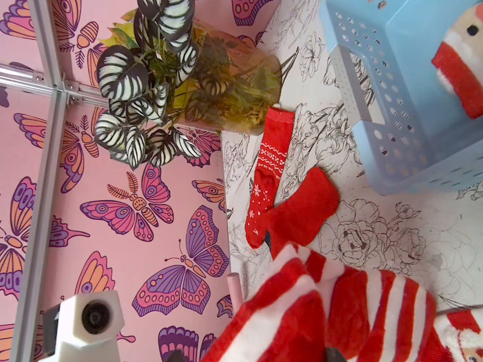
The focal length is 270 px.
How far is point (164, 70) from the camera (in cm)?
35.7
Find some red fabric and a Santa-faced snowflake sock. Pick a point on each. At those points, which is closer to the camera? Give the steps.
Red fabric: at (295, 220), depth ≈ 40.0 cm
Santa-faced snowflake sock: at (279, 124), depth ≈ 44.8 cm
Depths: 40.0 < 44.8
Answer: red fabric
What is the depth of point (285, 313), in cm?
10.5
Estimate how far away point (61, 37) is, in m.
0.557
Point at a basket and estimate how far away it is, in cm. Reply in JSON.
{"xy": [387, 22], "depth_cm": 28.1}
